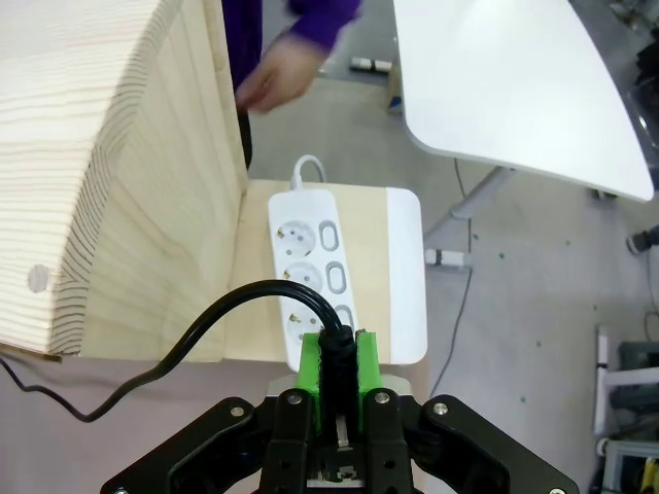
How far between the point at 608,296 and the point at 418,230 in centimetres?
168.7

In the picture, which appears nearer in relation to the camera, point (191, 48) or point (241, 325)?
point (191, 48)

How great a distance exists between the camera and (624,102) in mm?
2002

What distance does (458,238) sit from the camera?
147.8 cm

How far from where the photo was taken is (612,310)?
1.47m

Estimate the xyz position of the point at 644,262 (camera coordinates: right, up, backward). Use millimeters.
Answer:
(1791, -43, -1590)

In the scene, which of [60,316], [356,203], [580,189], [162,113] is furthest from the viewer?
[580,189]

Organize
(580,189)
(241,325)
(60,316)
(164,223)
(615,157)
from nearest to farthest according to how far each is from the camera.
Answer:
1. (60,316)
2. (164,223)
3. (241,325)
4. (615,157)
5. (580,189)

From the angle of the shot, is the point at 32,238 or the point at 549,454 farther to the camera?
the point at 549,454

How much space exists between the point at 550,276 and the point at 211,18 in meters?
1.69

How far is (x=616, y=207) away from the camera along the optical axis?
5.482ft

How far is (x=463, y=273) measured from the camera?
1.43 m

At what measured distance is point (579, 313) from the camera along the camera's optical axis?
56.68 inches

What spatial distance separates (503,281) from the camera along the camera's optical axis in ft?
4.73

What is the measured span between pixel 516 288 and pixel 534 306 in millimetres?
119

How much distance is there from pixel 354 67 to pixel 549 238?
1.28 metres

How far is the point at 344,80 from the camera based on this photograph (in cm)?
172.5

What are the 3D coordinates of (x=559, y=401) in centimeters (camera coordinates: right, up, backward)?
(98.3, -62.8, -130.2)

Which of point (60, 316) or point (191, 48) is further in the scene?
point (191, 48)

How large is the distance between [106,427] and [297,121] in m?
1.49

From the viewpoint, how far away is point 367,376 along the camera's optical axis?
116mm

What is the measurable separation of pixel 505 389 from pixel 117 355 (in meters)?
1.49

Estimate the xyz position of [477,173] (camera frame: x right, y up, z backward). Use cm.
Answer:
(68.9, 38.3, -162.9)
